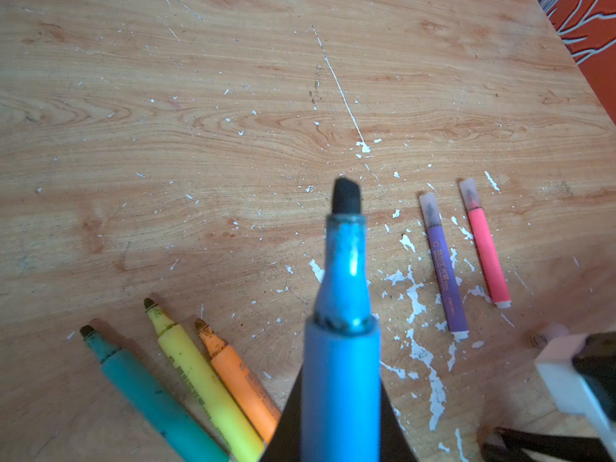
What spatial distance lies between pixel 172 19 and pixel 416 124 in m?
0.288

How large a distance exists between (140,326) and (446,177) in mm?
317

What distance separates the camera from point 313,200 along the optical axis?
245mm

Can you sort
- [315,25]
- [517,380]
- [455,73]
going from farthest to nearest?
[455,73], [315,25], [517,380]

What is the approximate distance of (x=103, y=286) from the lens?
192mm

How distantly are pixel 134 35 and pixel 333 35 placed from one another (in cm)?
21.7

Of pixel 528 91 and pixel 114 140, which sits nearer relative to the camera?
pixel 114 140

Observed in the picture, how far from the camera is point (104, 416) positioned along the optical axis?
171mm

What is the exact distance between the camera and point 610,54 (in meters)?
0.469

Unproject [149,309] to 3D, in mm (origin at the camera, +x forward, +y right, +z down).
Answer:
(185, -104, 48)

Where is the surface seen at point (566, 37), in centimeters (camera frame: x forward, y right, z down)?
(53.3, 60.3, -42.2)

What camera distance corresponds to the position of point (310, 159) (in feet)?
0.848

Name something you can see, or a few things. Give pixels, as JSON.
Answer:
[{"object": "blue pen", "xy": [342, 320]}]

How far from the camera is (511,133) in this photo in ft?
1.132

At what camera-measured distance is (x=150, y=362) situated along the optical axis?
0.184m

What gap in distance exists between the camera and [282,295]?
0.213m

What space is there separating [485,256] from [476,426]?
143mm
